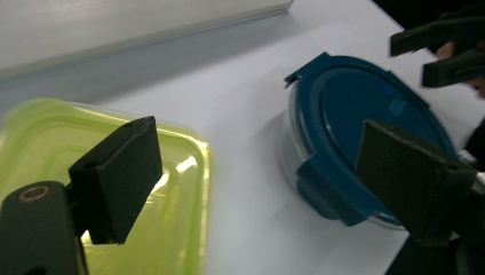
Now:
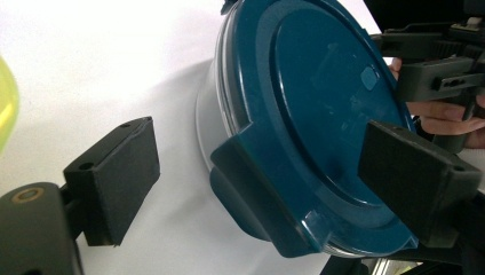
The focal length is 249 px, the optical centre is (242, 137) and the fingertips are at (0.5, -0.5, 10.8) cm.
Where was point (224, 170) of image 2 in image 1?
[305, 179]
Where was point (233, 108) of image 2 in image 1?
[303, 144]
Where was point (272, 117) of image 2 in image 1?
[327, 148]
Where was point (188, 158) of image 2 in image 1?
[277, 180]
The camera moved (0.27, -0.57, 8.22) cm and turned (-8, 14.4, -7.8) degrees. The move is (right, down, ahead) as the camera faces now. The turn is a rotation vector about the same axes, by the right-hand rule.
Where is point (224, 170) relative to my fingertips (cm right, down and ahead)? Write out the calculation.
Same point in image 1: (305, 179)
Lens distortion: small
With the camera's turn undone = (305, 179) rotated by (8, -14.4, 7.8) degrees = (237, 147)
Shift in y = 147 − 170 = -23 px
Pixels from centre = 147 − 137 = 10 px
Depth = (focal length × move down − pixels from centre × move ahead) ÷ shift = (249 × (-0.57) − 10 × 8.22) ÷ (-23) = (-141.93 − 82.2) ÷ (-23) = -224.13 ÷ (-23) = 9.7 cm
Right of the camera = (x − centre x) × depth ÷ focal length = (224 − 242) × 9.7 ÷ 249 = -0.7 cm
Down from the camera = (y − centre y) × depth ÷ focal length = (170 − 137) × 9.7 ÷ 249 = 1.3 cm
From the fingertips = (right, down, depth) − fingertips = (-0.7, 1.3, 9.7) − (0.5, -0.5, 10.8) = (-1.2, 1.8, -1.1) cm
Would closing now pinch that exact spot? maybe
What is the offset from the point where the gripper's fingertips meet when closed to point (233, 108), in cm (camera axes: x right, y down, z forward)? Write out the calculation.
Same point in image 1: (303, 144)
Lens distortion: small
With the camera's turn undone = (303, 144) rotated by (8, -14.4, 7.8) degrees = (240, 113)
Shift in x = 240 − 233 = 7 px, too small to triangulate
Estimated depth ≈ 9.4 cm
Right of the camera = (x − centre x) × depth ÷ focal length = (233 − 242) × 9.4 ÷ 249 = -0.3 cm
Down from the camera = (y − centre y) × depth ÷ focal length = (108 − 137) × 9.4 ÷ 249 = -1.1 cm
From the fingertips = (right, down, depth) − fingertips = (-0.3, -1.1, 9.4) − (0.5, -0.5, 10.8) = (-0.8, -0.6, -1.4) cm
Would closing now pinch that exact spot? maybe
